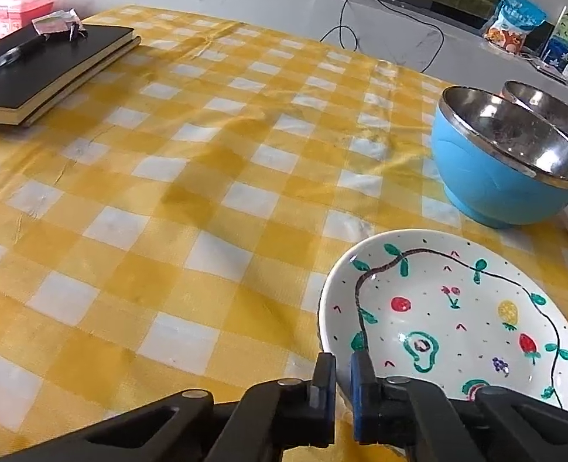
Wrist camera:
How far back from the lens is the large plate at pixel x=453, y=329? 7.7 inches
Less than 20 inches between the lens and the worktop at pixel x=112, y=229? yes
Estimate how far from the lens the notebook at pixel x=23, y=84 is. 11.2 inches
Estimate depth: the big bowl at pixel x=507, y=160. 9.2 inches
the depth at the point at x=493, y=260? 9.1 inches
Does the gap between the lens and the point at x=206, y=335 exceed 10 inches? no
